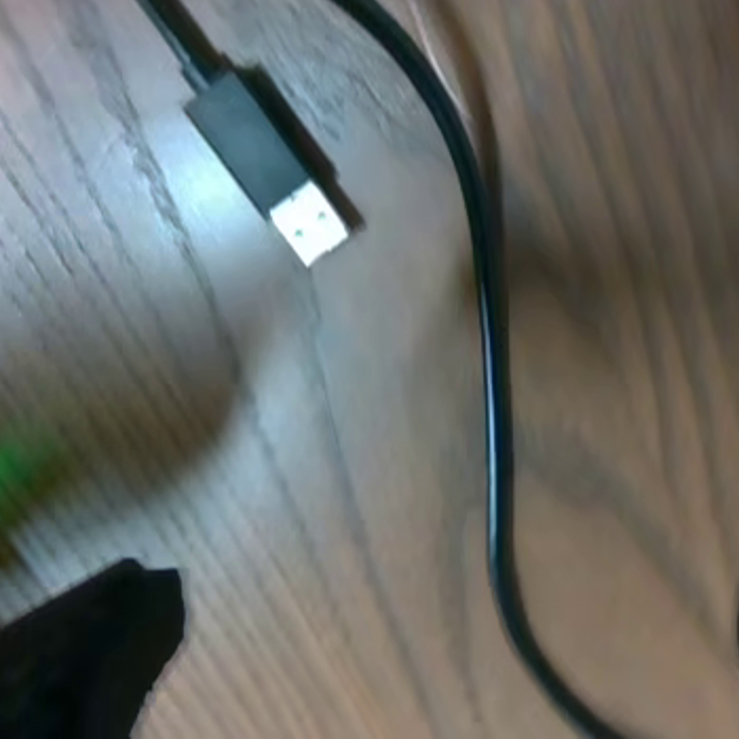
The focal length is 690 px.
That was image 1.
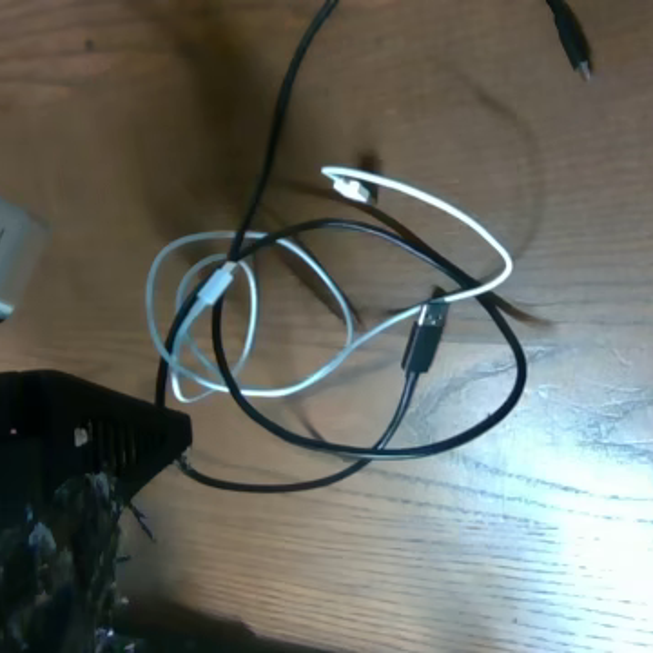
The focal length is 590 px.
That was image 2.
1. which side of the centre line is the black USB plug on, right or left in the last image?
Right
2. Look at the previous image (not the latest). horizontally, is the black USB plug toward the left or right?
Left
